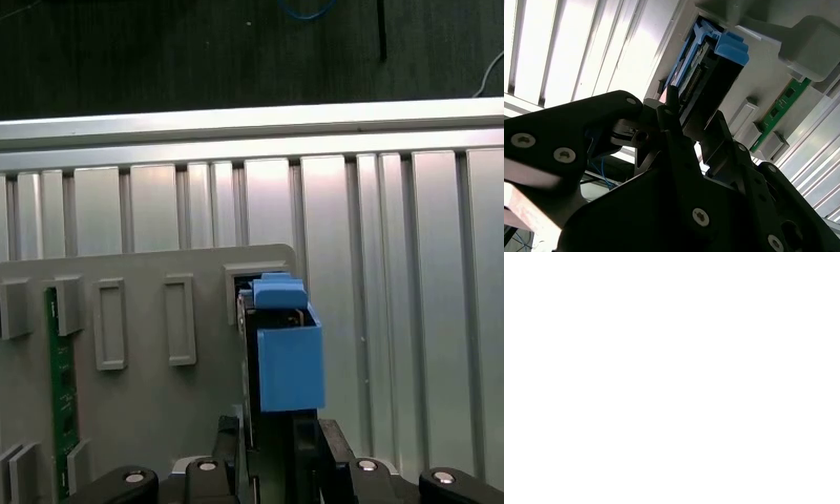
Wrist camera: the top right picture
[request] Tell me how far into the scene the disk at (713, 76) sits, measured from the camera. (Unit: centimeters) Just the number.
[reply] 11.9
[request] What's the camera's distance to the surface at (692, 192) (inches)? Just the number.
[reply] 2.8
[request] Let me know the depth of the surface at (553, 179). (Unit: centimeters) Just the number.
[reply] 6.3
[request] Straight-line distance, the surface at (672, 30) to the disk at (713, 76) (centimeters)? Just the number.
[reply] 15.7
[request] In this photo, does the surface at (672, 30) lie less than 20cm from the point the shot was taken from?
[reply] no
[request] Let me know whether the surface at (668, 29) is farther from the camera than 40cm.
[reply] no
